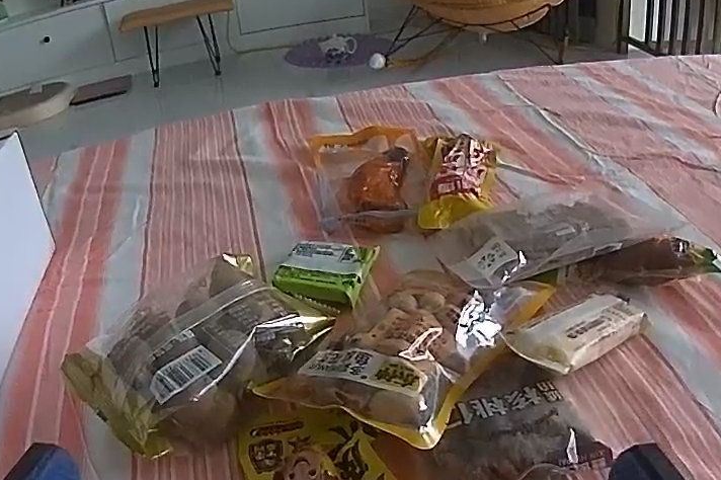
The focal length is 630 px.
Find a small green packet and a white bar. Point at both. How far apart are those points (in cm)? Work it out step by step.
Small green packet: at (323, 272), depth ~ 37.1 cm
White bar: at (576, 333), depth ~ 28.3 cm
Offset across the image ~ 12.6 cm
Depth offset = 37.1 - 28.3 = 8.8 cm
Straight-line distance = sqrt(offset across the image**2 + depth offset**2) = sqrt(12.6**2 + 8.8**2) = 15.4 cm
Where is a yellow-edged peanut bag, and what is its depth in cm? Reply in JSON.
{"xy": [399, 369], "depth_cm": 26.6}
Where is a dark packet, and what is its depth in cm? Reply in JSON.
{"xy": [500, 434], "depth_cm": 25.2}
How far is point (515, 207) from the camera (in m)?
0.382
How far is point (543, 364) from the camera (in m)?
0.267
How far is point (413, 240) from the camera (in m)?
0.411
